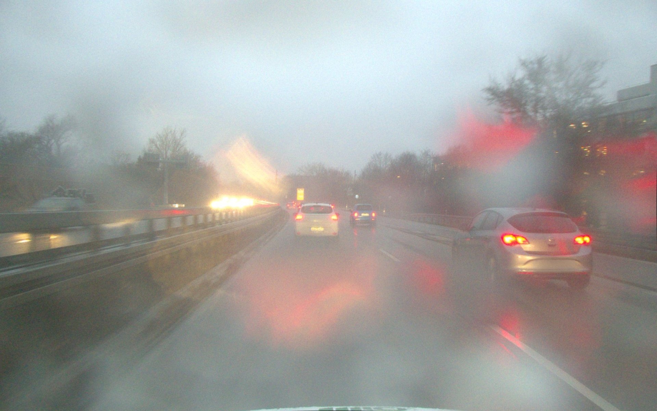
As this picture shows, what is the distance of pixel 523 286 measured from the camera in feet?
29.7

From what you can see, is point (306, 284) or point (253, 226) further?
point (253, 226)

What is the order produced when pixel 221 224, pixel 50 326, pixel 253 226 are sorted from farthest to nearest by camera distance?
pixel 253 226 → pixel 221 224 → pixel 50 326

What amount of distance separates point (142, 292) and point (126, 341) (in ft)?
8.67

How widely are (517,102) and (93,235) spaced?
78.5 ft

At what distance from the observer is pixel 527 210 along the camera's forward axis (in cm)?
921

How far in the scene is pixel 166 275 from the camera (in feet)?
34.1

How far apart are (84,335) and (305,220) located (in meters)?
14.2

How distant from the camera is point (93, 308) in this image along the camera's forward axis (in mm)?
7920

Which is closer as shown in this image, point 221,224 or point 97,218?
point 97,218

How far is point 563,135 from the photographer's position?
97.8ft

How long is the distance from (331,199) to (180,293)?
11.8 m

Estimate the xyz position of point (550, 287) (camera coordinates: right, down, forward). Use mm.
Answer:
(3507, 1321, 8958)

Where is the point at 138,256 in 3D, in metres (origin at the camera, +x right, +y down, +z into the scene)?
(-3.08, 0.81, 8.68)

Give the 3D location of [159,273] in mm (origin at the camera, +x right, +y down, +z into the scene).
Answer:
(-3385, 1318, 10711)

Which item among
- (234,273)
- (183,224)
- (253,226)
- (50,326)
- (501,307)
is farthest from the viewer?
(253,226)

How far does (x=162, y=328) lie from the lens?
668 cm

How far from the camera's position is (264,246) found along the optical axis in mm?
19886

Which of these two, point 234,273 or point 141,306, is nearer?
point 141,306

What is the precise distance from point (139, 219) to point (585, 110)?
2499cm

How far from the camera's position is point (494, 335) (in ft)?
21.7

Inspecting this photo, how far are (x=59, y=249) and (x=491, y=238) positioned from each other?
655 cm

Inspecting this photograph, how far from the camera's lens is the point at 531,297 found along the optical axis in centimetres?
905
